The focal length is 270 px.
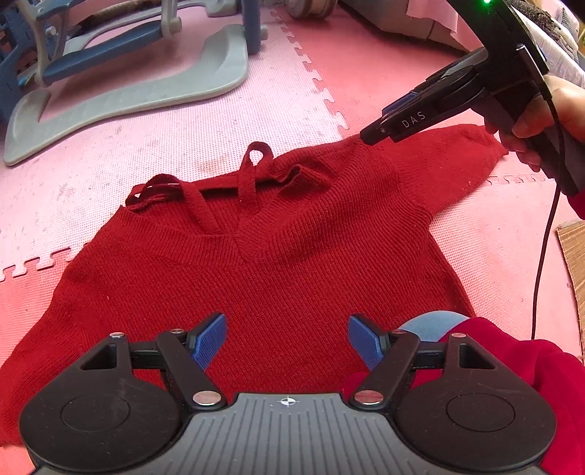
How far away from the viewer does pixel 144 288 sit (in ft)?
1.049

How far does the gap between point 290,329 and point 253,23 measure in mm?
623

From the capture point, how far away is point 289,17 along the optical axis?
64.4 cm

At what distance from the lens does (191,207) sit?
35.8 cm

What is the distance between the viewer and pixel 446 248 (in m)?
0.391

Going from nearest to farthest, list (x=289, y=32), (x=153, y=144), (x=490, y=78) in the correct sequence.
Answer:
(x=490, y=78)
(x=153, y=144)
(x=289, y=32)

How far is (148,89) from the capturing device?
0.444m

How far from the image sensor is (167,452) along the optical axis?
3.8 cm

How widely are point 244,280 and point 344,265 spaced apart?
5.25 inches

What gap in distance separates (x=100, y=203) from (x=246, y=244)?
26.3 centimetres

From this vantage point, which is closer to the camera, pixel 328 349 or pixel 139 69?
pixel 328 349

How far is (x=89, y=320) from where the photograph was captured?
28.8 cm

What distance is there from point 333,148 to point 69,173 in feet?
1.618

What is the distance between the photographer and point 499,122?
0.482ft

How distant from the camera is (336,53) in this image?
56.9 cm

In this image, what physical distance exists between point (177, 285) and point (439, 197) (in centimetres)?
42.8

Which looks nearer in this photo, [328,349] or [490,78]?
[490,78]

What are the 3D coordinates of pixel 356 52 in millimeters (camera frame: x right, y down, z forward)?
(174, -523, 585)

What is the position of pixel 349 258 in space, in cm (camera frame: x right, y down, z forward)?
(7.7, 1.7, 36.1)

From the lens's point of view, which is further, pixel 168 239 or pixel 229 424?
pixel 168 239

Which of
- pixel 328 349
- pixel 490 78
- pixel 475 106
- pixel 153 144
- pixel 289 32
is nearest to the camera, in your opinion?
pixel 490 78

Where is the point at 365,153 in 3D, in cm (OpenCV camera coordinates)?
(12.0, -15.1, 41.7)

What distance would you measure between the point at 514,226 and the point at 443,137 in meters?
0.242
